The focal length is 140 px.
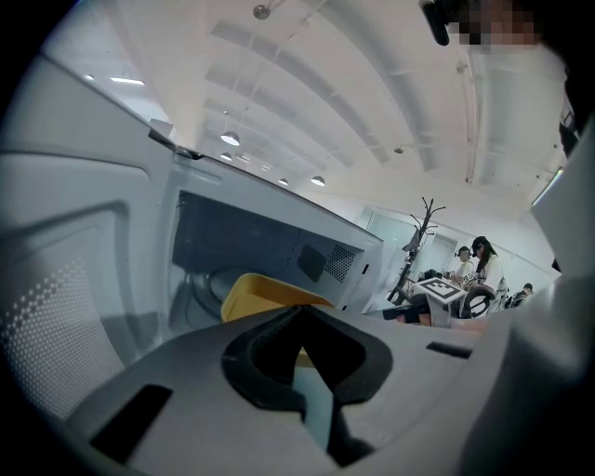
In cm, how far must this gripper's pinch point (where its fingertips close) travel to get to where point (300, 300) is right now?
12.8

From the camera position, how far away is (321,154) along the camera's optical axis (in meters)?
5.024

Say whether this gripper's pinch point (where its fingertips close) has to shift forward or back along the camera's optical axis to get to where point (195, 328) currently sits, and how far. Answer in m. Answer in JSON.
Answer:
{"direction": "forward", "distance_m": 0.041}

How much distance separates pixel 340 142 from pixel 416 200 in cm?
306.1

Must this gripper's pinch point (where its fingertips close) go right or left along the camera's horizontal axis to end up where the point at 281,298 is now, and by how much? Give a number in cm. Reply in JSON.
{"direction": "left", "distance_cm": 4.2}

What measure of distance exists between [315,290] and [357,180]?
5.639 m

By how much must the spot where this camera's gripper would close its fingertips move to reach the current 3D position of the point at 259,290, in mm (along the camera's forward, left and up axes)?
(115, 78, -34)

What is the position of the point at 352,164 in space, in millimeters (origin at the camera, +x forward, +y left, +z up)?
(5019, -2037, 2972)

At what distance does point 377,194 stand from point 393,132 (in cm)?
216.5

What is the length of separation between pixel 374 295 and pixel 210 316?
0.308 m

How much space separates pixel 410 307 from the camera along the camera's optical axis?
158 millimetres

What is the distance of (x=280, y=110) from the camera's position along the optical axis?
321.0 centimetres

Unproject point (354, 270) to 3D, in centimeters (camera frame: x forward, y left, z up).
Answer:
(26.0, -10.3, -6.0)

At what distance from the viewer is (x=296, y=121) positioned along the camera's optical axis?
3611 mm

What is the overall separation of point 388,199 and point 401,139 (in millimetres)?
1956

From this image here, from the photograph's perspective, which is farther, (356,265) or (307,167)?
(307,167)

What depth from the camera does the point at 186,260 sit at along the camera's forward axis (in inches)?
9.92

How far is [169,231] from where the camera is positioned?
9.8 centimetres

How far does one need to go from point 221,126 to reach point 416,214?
23.864 feet

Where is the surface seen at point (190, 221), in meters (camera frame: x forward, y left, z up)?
(0.273, 0.254, 0.040)

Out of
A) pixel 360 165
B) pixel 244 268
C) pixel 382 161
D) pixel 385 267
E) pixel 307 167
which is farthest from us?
pixel 307 167

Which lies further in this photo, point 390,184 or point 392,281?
point 390,184

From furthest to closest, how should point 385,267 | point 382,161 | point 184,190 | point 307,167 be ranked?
1. point 307,167
2. point 382,161
3. point 385,267
4. point 184,190

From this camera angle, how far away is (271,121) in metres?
3.682

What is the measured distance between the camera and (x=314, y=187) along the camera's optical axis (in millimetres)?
6234

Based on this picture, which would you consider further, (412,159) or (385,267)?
(412,159)

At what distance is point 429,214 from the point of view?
130.6 cm
